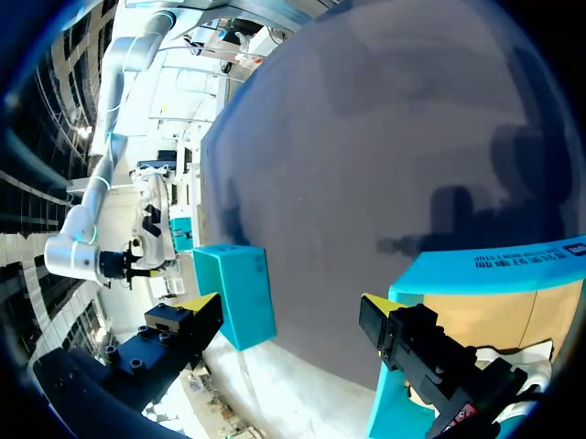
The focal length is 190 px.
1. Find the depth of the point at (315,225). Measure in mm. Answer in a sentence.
Measured from the camera, the point at (315,225) is 399 mm away.
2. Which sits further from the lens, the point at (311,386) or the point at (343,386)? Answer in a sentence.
Of the point at (343,386) and the point at (311,386), the more remote from the camera is the point at (311,386).
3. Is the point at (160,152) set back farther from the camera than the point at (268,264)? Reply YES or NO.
YES.
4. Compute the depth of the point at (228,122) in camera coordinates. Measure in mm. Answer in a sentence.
Measured from the camera, the point at (228,122) is 715 mm away.
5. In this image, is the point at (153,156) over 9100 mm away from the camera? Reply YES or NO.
NO.
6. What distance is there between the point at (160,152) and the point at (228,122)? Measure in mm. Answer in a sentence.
Between the point at (160,152) and the point at (228,122), the distance is 3889 mm.
